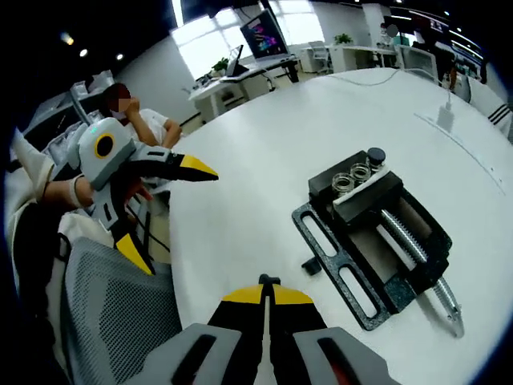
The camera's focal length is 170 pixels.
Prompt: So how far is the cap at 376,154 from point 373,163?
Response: 8mm

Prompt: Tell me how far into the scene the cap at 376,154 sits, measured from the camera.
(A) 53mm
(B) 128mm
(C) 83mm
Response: B

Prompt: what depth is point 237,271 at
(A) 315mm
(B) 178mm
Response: B

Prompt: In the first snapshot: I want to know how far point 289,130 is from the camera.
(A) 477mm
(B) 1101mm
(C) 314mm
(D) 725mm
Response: C

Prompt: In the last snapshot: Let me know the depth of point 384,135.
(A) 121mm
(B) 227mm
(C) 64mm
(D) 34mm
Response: B

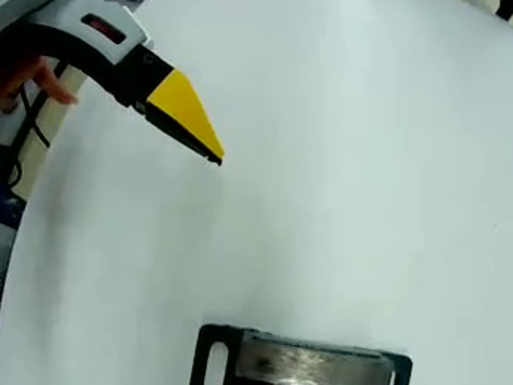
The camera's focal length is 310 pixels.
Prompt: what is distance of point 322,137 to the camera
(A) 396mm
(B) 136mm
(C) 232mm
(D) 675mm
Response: C

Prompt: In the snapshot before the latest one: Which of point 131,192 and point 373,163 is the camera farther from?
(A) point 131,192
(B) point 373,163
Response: A

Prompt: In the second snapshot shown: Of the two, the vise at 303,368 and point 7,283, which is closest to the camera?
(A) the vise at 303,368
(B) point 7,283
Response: A

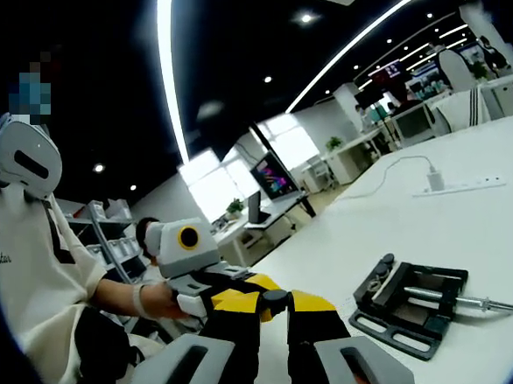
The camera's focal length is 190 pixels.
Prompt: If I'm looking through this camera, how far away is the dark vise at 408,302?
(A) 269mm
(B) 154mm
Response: B

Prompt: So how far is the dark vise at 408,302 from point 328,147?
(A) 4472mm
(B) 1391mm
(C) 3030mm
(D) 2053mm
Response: A

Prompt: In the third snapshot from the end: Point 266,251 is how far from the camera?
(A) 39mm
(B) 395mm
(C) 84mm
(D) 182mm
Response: D

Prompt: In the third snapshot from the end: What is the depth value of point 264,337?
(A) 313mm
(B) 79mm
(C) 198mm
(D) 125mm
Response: D

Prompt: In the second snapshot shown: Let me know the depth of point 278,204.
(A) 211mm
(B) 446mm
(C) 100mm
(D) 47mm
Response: A

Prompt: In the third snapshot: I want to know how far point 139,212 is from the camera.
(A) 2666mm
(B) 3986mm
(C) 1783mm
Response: B

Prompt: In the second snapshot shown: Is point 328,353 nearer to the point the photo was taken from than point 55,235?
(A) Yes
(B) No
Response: A

